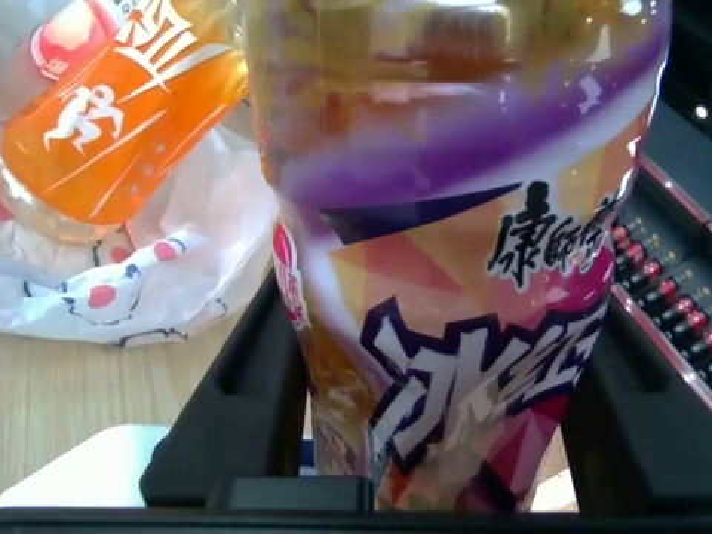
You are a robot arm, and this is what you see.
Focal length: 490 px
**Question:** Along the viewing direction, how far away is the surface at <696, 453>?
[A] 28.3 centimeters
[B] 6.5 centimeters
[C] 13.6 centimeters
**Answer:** [B] 6.5 centimeters

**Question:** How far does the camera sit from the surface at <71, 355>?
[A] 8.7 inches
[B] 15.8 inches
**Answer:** [A] 8.7 inches

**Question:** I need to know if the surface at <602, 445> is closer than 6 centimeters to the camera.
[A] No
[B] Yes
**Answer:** [A] No

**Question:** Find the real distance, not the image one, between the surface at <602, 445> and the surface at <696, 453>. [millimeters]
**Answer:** 13 millimeters

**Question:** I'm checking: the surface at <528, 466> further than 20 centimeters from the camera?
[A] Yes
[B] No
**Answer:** [B] No

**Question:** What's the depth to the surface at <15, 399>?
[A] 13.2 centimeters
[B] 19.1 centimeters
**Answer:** [B] 19.1 centimeters

